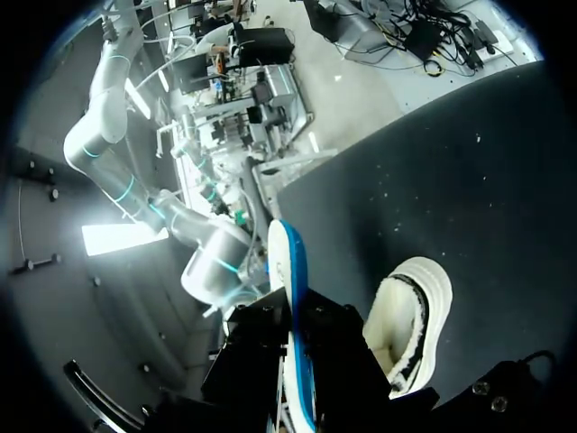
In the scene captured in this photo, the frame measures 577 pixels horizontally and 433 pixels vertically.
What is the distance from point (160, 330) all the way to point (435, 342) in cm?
400.0

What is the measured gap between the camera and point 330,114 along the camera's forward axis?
1345 mm

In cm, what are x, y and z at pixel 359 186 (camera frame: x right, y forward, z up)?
(8.7, 24.2, 4.8)

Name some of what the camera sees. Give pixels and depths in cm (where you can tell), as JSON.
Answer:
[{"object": "insole", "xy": [290, 298]}, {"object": "shoe", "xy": [411, 317], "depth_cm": 13.7}]

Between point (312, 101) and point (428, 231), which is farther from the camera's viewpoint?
point (312, 101)

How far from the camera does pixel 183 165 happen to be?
4.146 m

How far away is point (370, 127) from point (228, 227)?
1.083 m

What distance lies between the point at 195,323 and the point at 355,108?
554.6cm

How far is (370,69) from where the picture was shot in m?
0.783

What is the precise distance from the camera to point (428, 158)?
0.422 ft

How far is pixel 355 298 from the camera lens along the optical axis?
0.348 metres

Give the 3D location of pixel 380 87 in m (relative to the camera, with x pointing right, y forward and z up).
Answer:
(0.491, 0.799, 0.758)

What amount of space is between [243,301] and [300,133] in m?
1.951

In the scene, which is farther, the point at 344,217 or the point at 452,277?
the point at 344,217

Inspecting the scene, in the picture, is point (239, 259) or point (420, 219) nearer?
point (420, 219)

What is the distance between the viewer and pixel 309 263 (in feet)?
1.904

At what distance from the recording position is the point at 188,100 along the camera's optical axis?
12.339ft

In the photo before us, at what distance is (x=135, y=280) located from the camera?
2305 millimetres
